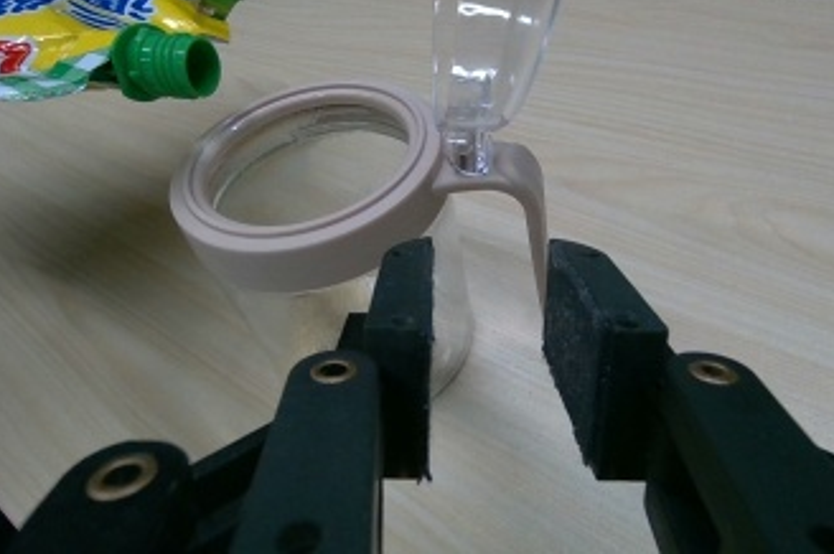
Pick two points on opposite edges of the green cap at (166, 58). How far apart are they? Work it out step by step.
Physical size ≈ 1.6 cm
Edge pixels: (166, 34), (166, 95)
Size in pixels = 95 - 34 = 61 px
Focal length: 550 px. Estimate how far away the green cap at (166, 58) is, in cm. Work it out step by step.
Distance = focal length · physical size / size in pixels = 550 · 1.6 / 61 = 14.4 cm
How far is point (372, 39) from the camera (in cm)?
41.6
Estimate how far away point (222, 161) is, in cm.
17.1
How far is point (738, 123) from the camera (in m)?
0.287
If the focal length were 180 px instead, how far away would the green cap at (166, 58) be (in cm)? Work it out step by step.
Distance = focal length · physical size / size in pixels = 180 · 1.6 / 61 = 4.7 cm
